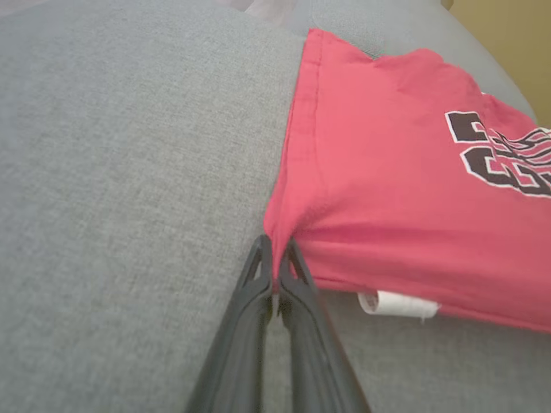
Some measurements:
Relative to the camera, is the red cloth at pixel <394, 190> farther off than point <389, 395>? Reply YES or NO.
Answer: YES.
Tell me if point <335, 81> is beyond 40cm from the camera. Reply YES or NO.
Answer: NO.
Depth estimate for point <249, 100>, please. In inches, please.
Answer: About 7.7in.
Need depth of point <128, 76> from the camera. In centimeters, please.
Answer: About 18.0cm.
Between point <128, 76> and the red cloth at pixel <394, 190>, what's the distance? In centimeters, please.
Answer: About 18.0cm.
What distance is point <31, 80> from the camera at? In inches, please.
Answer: About 6.2in.
